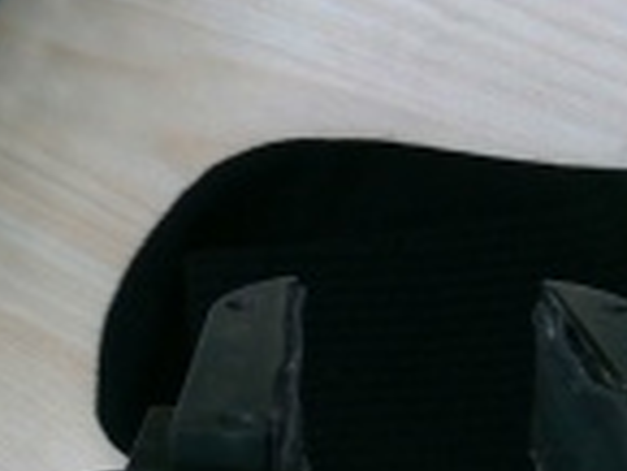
Prompt: What's the depth of the spot at (x=235, y=131) in this frame? Roughly is fine. Reply in plain English.
Response: Roughly 23 cm from the viewpoint.

Prompt: Depth to the spot at (x=19, y=304), please. Roughly is fine. Reply in plain English.
Response: Maybe 23 cm.

Prompt: At what distance from the camera does the spot at (x=421, y=213) appear? Roughly is fine. Reply in plain English.
Response: The camera is 21 cm from the spot at (x=421, y=213).

Prompt: From where this photo was taken, how far away is the spot at (x=521, y=79)? Roughly is fine. Reply in plain English.
Response: Somewhere near 22 cm.

Prompt: How long would a straight line from the spot at (x=84, y=28) to the spot at (x=521, y=79) be? Roughly is fine. Reply in plain English.
Response: I'd say 11 cm.

Prompt: From the camera, how far is the spot at (x=84, y=28)? Roughly is fine. Reply in plain English.
Response: 24 cm from the camera.

Prompt: Camera distance of the spot at (x=123, y=308)? Roughly is fine. Reply in plain English.
Response: About 22 cm.

